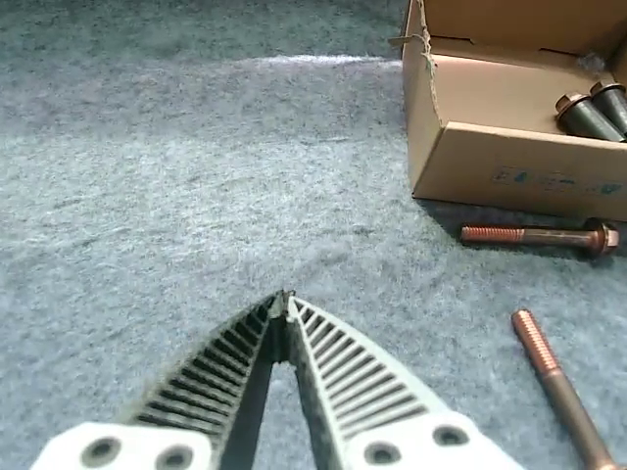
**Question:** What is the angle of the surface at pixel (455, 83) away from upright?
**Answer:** 89°

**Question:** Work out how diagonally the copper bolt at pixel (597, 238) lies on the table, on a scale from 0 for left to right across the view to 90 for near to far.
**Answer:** 1°

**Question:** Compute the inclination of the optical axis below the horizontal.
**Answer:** 57°

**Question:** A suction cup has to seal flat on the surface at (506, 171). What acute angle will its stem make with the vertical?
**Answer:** 88°

